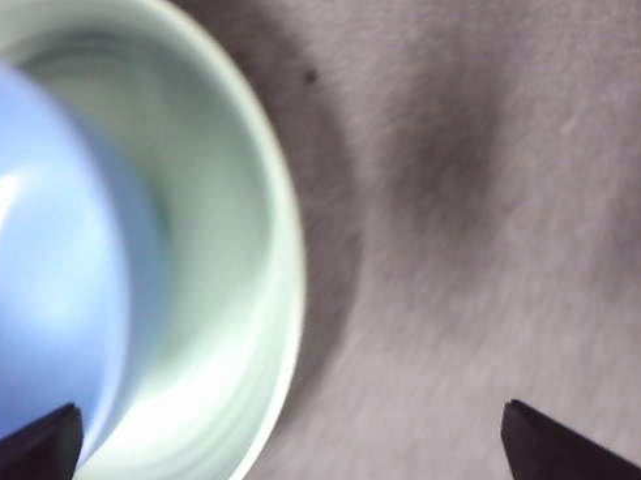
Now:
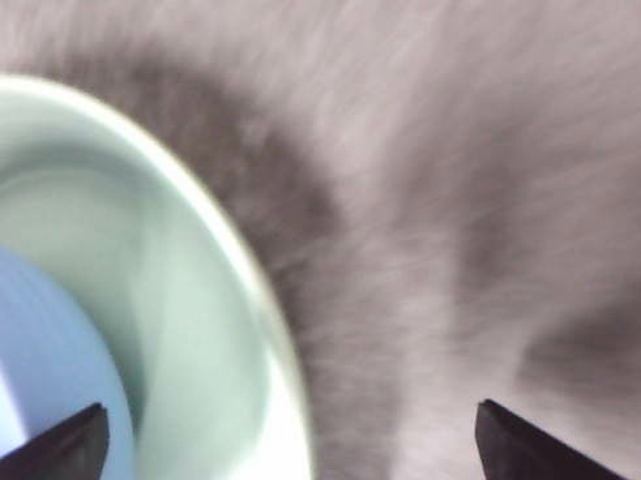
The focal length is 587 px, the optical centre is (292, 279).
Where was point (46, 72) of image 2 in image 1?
out of view
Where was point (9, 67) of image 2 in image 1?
out of view
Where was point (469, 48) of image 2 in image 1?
out of view
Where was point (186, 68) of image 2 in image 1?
out of view
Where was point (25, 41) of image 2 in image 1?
out of view
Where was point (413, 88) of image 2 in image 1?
out of view
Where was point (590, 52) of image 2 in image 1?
out of view
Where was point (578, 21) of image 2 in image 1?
out of view
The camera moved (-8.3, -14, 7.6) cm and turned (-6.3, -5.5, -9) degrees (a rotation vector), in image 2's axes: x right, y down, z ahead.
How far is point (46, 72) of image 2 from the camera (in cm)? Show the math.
Same point in image 1: out of view, so can't triangulate
Estimated depth ≈ 18.8 cm
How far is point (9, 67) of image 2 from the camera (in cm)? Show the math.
Same point in image 1: out of view, so can't triangulate
Estimated depth ≈ 19.5 cm
